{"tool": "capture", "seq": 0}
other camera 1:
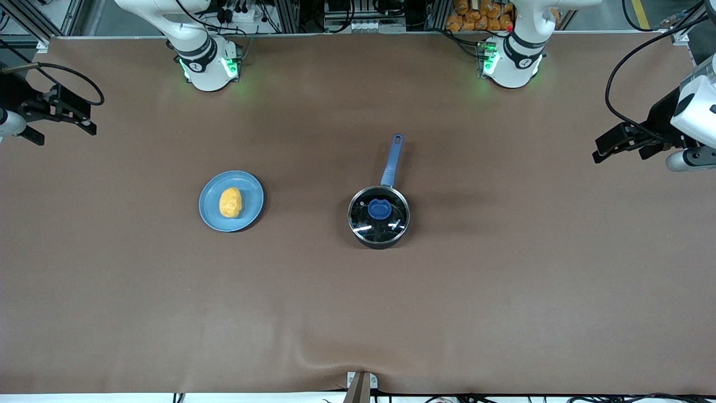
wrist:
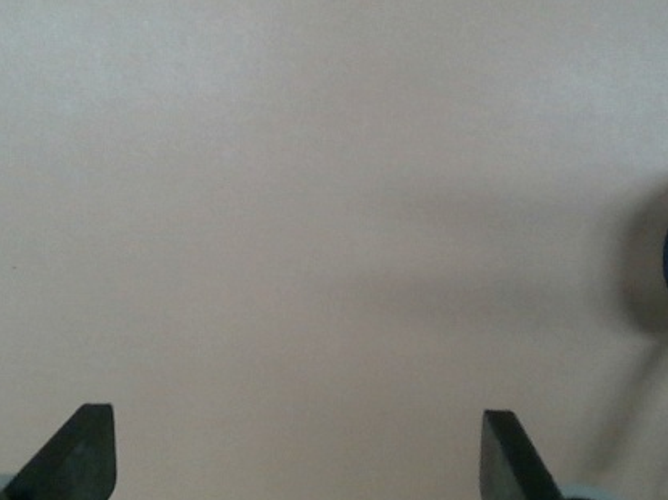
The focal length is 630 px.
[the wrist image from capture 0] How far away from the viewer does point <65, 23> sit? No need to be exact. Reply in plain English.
The depth is 54 cm.
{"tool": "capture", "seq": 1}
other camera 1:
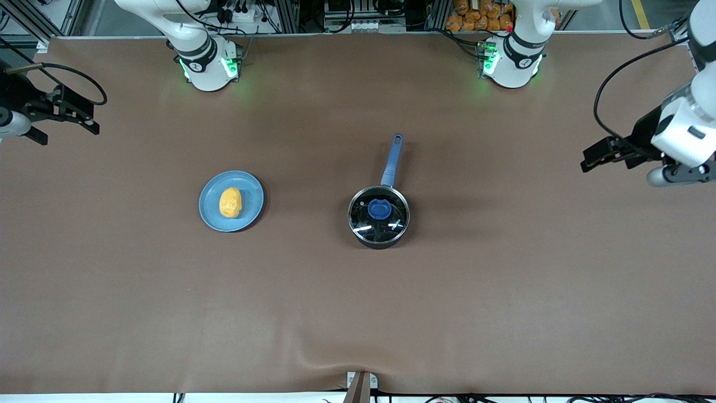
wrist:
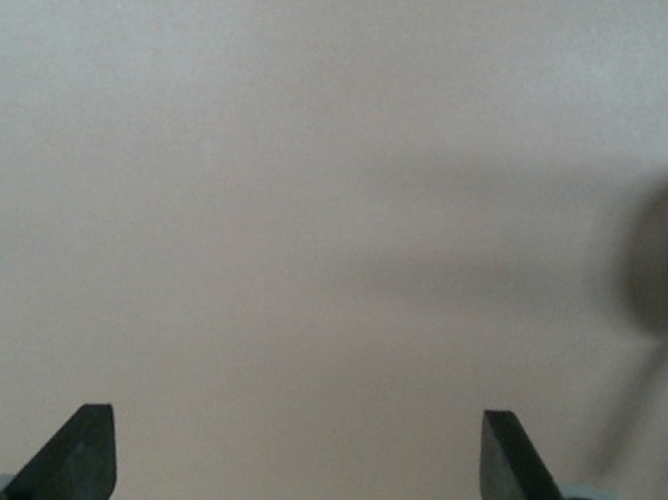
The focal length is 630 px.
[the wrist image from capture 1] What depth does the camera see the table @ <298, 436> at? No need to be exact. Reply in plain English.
The camera is 60 cm from the table @ <298, 436>.
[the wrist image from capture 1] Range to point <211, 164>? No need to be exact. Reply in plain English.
I'd say 54 cm.
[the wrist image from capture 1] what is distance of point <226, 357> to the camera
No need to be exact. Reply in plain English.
Estimated at 58 cm.
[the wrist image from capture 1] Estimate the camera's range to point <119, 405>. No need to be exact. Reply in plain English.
About 59 cm.
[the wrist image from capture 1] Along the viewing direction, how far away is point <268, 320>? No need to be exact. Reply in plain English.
Looks like 57 cm.
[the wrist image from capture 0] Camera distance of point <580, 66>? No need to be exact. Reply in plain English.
Somewhere near 56 cm.
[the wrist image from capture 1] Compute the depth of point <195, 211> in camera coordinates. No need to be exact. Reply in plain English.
Roughly 55 cm.
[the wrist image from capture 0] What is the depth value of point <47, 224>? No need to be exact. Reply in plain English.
It's about 58 cm away.
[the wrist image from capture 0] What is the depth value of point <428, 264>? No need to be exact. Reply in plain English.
Point <428, 264> sits about 60 cm away.
